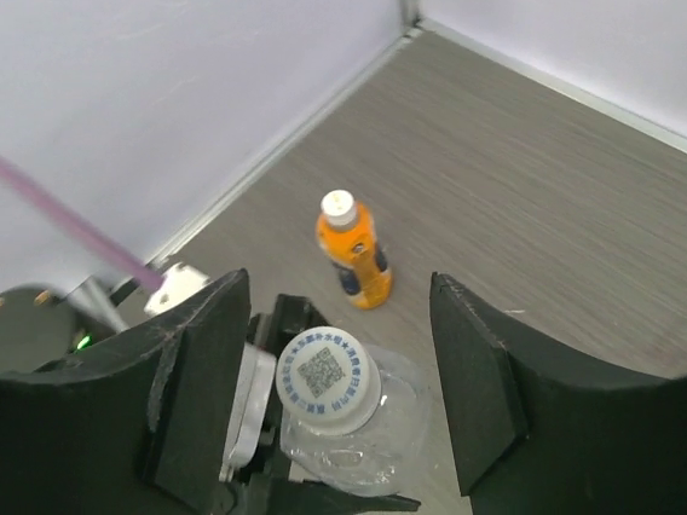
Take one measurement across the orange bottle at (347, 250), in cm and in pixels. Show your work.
Physical span ≈ 5.2 cm
Endpoints: (329, 257), (377, 241)
Span in the image = √((377 - 329)² + (257 - 241)²) = 51 px
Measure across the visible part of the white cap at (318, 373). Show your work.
Physical span ≈ 3.3 cm
Endpoints: (287, 348), (371, 415)
Span in the image = √((371 - 287)² + (415 - 348)²) = 107 px
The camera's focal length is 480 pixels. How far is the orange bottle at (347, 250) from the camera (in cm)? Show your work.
Depth = focal length · physical span / span in the image = 480 · 5.2 / 51 = 48.9 cm
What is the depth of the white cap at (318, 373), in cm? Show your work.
Depth = focal length · physical span / span in the image = 480 · 3.3 / 107 = 14.8 cm
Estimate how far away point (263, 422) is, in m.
0.193
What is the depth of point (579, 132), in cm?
68.3
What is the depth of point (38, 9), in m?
0.485
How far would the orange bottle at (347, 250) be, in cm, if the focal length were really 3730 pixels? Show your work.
Depth = focal length · physical span / span in the image = 3730 · 5.2 / 51 = 380.3 cm
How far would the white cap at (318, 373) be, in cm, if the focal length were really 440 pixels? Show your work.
Depth = focal length · physical span / span in the image = 440 · 3.3 / 107 = 13.6 cm
